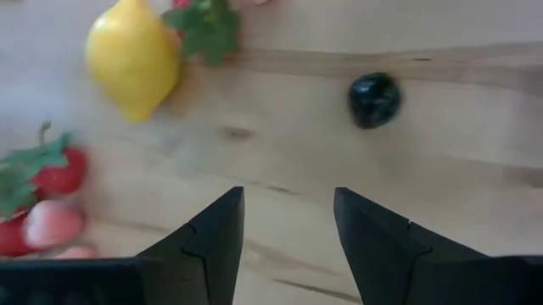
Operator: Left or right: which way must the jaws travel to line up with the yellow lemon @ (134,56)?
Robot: left
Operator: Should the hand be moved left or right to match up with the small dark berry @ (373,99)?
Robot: right
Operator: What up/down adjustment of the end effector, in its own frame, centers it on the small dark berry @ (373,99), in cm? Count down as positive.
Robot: -3.5
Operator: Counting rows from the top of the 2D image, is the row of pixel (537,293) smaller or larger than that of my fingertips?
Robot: larger
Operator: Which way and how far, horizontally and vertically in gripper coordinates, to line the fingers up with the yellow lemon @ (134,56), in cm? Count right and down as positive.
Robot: -8.3, -5.3
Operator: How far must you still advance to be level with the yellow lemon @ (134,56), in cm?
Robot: 5.7
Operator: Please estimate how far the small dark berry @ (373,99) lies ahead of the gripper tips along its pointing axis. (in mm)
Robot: 26
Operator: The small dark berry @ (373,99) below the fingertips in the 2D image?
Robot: no
